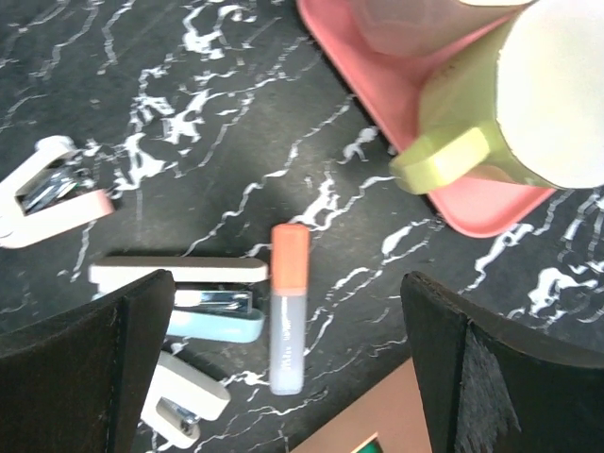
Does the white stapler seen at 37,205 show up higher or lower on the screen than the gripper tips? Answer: Higher.
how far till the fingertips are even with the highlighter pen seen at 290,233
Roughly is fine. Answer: 8cm.
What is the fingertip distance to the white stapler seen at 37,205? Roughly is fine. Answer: 17cm.
